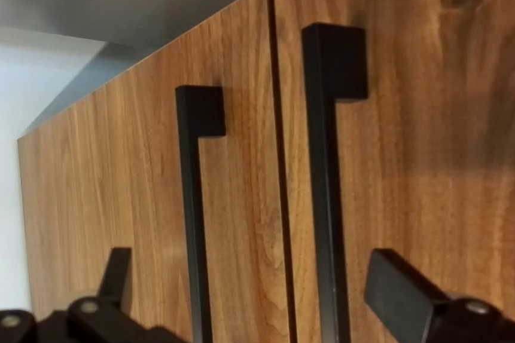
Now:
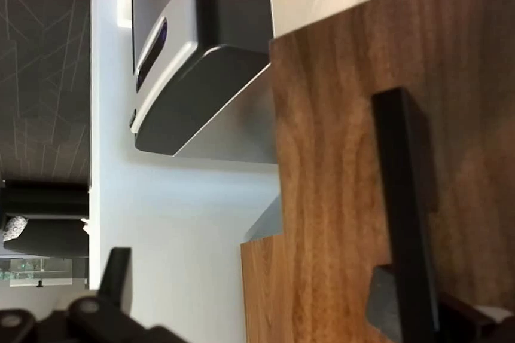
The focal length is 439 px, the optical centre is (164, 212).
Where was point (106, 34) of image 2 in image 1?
out of view
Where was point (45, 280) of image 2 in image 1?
out of view
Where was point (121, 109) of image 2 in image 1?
out of view
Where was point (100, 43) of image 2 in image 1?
out of view
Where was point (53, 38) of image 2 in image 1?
out of view
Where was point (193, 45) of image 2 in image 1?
out of view
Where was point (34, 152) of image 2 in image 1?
out of view
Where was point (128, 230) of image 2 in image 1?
out of view
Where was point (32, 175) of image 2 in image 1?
out of view
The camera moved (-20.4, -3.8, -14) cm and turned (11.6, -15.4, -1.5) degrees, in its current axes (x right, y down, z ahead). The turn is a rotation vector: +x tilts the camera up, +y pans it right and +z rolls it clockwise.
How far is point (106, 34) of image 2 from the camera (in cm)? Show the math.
Same point in image 1: out of view, so can't triangulate
Depth by eye: about 96.7 cm
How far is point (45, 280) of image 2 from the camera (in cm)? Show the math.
Same point in image 1: out of view, so can't triangulate
Depth by eye: about 651.1 cm
